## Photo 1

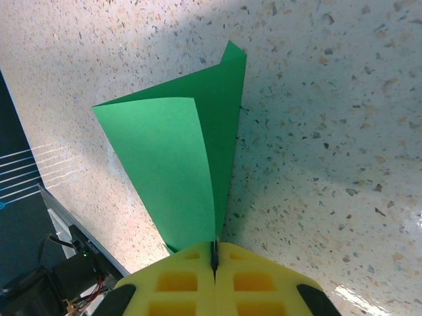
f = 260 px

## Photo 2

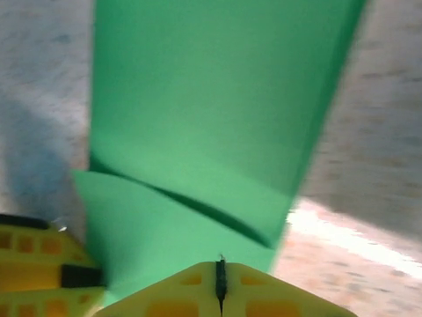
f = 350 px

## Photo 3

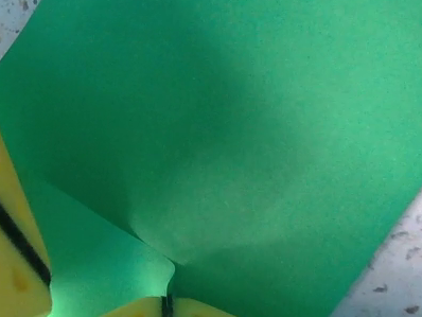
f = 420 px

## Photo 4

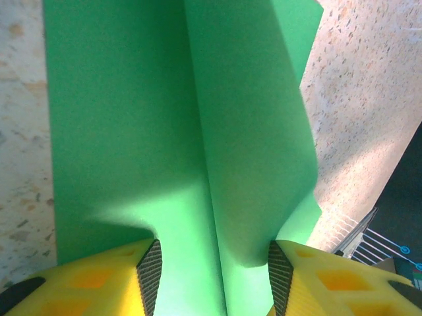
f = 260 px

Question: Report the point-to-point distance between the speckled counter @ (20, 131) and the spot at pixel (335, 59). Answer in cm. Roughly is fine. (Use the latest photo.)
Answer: 13

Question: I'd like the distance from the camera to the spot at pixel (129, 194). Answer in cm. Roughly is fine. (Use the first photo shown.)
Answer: 26

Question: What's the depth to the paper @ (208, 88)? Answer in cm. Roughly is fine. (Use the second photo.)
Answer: 12

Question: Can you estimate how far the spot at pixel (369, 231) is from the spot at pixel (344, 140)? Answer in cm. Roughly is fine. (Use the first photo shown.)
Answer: 4

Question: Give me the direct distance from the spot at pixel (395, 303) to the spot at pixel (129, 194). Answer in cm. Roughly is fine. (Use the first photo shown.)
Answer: 22

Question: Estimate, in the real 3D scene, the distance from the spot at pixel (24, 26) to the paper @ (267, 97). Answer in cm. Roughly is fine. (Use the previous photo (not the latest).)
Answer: 6

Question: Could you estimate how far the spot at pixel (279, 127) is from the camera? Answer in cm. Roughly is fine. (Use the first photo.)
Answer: 12

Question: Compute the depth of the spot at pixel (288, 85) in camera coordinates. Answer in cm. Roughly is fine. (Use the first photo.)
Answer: 11

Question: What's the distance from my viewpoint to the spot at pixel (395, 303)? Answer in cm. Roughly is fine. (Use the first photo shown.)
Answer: 11

